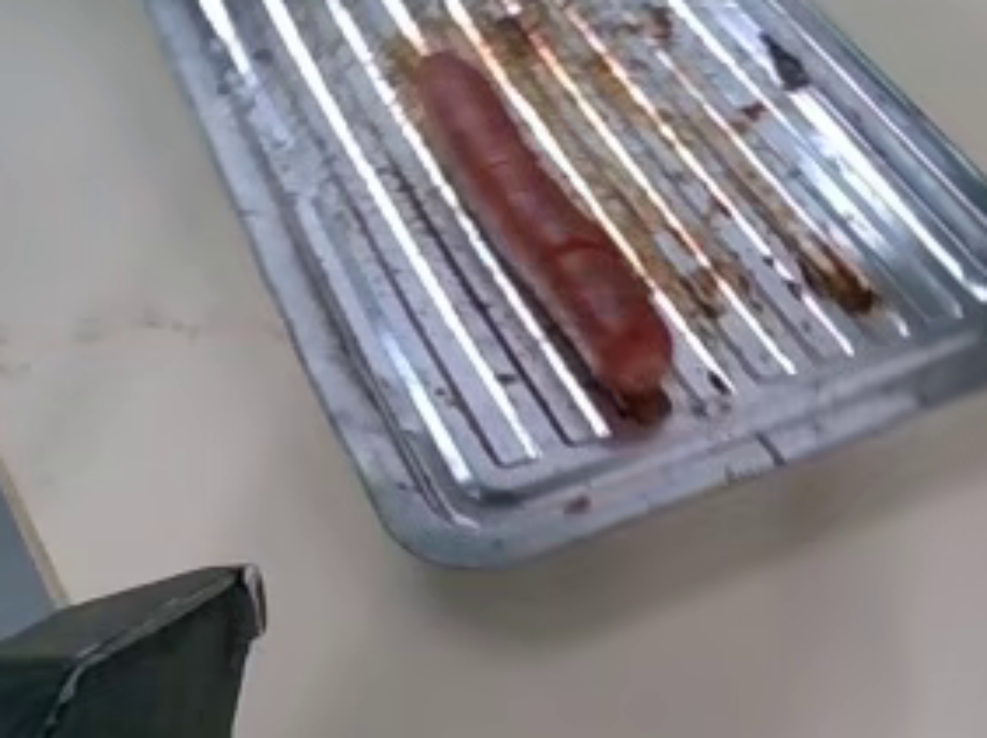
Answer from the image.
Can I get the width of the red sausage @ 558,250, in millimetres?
Something like 17 mm.
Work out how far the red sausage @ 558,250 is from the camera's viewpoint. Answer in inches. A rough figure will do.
Roughly 10 in.
